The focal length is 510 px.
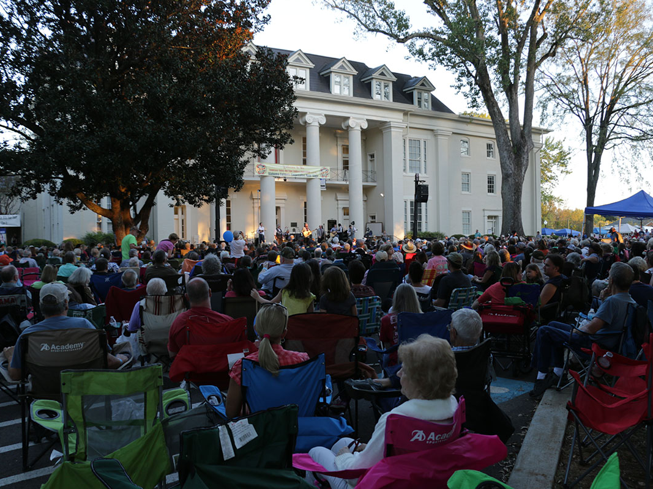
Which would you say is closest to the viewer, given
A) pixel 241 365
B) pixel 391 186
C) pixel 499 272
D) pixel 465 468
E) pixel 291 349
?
pixel 465 468

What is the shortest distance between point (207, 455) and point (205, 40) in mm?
17021

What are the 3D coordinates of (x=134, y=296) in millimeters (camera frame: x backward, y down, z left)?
(-6974, 713, 2608)

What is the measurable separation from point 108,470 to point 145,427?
1.04m

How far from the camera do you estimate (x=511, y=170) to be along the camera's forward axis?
2668cm

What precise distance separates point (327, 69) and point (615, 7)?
16.8 m

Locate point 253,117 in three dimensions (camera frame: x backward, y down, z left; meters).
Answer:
(-18.13, -4.52, 2.59)

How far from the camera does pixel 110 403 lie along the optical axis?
3100 mm

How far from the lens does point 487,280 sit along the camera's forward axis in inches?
324

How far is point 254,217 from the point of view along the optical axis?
33.6 metres

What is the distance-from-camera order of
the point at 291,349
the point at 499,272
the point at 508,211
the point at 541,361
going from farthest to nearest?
the point at 508,211 > the point at 499,272 > the point at 541,361 > the point at 291,349

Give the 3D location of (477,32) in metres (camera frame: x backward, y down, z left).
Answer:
(-24.83, -10.39, -7.41)

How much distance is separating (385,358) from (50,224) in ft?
115

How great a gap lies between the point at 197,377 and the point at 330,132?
32809mm

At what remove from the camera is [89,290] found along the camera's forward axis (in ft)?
23.2

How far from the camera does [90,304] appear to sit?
6905 mm

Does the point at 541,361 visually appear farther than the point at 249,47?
No

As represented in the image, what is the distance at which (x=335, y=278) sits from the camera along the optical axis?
18.6 ft

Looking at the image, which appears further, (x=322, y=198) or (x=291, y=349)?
(x=322, y=198)

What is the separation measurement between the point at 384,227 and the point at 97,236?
18251 millimetres

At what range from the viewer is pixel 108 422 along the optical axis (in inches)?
122

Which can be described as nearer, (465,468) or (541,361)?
(465,468)

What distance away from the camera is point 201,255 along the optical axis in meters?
14.3
